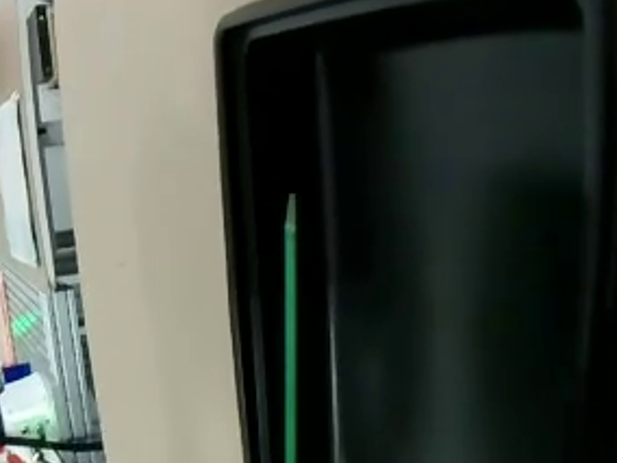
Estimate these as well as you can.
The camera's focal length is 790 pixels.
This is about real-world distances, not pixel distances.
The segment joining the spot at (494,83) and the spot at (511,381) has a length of 3 inches.
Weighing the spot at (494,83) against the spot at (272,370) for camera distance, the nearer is the spot at (494,83).
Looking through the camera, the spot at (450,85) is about 7 inches away.
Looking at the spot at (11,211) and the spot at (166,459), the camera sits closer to the spot at (166,459).
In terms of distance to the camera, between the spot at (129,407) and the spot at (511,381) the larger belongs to the spot at (129,407).
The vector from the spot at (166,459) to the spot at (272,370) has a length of 9 inches.
